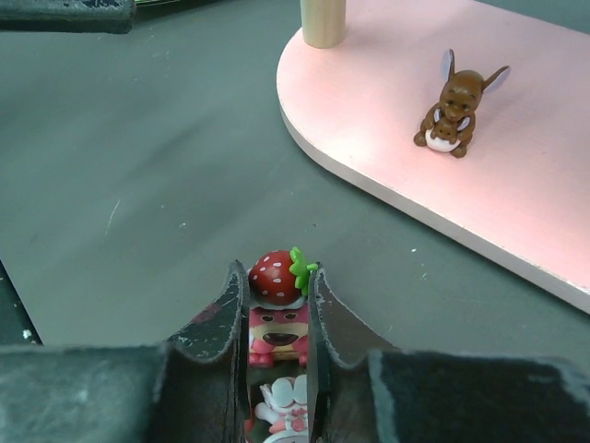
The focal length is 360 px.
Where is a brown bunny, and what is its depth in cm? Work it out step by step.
Position in the image: (458, 109)
Edge pixels: (443, 152), (473, 71)
Size in pixels = √((473 - 443)² + (152 - 71)²) = 86 px
Real size ≈ 4.3 cm
Distance from the camera = focal length × real size / size in pixels = 360 × 4.3 / 86 = 18.0 cm
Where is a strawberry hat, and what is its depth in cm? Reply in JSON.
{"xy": [274, 277], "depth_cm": 13.2}
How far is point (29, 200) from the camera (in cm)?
24.9
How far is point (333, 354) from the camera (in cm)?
6.7
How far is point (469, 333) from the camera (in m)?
0.185
